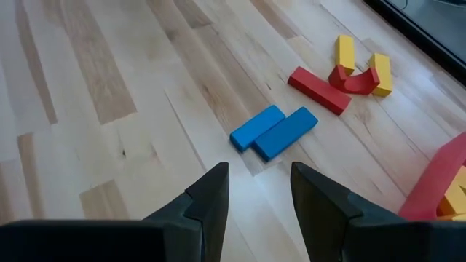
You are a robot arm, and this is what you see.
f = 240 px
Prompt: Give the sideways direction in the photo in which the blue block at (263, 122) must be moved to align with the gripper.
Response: Left

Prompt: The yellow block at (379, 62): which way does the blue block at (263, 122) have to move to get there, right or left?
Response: Right

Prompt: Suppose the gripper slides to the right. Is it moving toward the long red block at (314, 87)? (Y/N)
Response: Y

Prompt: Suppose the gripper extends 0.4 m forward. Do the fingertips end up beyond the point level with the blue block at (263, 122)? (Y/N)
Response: Y

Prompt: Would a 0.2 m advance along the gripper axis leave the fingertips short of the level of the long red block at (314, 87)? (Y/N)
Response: Y

